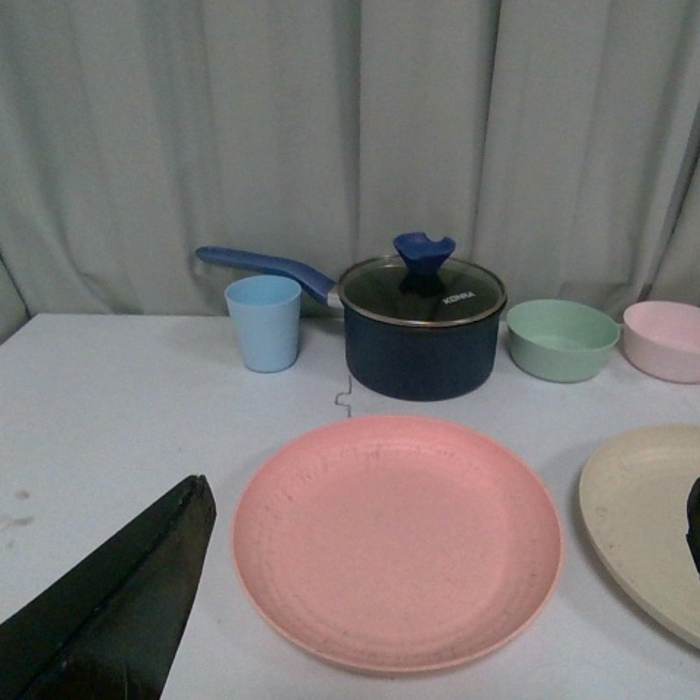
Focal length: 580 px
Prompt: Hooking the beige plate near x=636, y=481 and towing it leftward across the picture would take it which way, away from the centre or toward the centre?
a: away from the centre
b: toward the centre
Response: b: toward the centre

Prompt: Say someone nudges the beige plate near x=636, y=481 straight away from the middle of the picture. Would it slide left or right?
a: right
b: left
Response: a: right

